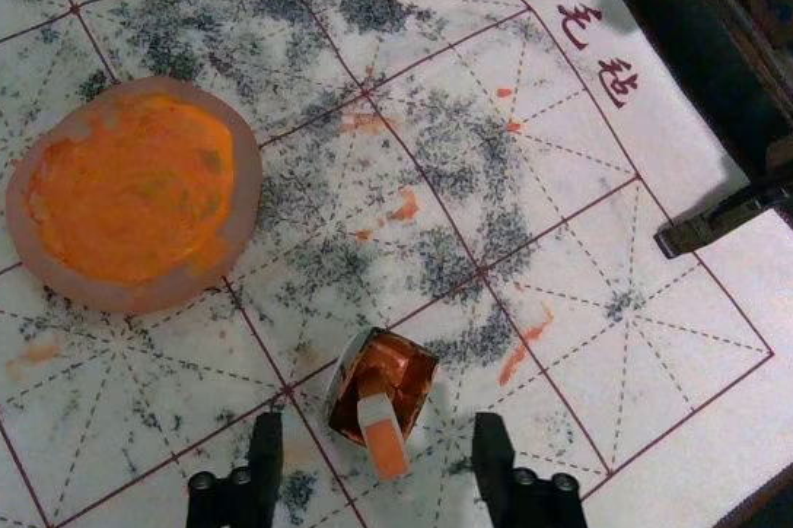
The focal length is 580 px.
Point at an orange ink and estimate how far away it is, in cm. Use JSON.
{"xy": [127, 202], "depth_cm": 23.2}
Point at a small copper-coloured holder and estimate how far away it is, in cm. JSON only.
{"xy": [376, 353], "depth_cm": 19.4}
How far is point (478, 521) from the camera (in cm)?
22.7
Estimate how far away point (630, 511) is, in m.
0.23
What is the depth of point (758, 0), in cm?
23.3
